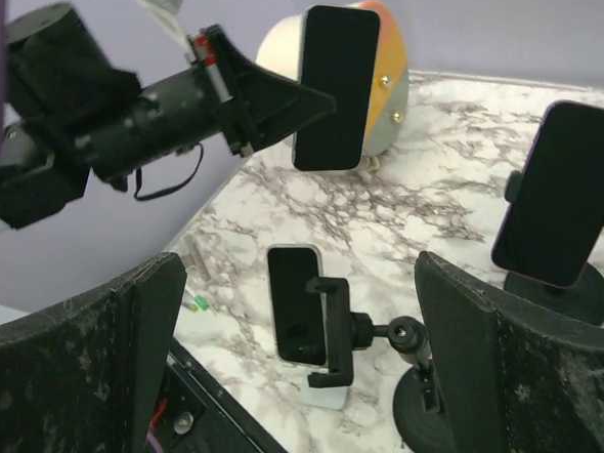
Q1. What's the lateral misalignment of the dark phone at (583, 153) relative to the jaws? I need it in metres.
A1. right: 0.218

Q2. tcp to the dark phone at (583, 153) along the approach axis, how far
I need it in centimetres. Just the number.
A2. 15.1

